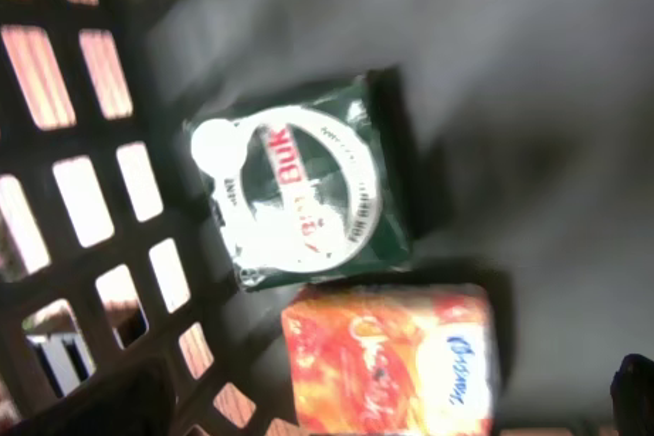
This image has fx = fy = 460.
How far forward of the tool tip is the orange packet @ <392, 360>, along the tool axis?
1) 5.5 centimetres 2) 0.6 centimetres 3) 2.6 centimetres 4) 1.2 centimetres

1) 5.5 centimetres

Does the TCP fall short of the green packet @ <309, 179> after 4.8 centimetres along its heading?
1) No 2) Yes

2) Yes

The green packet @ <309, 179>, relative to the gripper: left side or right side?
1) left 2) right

1) left

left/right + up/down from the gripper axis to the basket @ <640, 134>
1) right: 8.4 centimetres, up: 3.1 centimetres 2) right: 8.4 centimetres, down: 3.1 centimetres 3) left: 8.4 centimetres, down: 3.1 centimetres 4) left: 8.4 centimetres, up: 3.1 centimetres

1) right: 8.4 centimetres, up: 3.1 centimetres

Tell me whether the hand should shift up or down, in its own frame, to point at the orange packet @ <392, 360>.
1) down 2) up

1) down

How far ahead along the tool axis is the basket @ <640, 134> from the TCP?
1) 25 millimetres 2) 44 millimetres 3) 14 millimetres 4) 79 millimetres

4) 79 millimetres

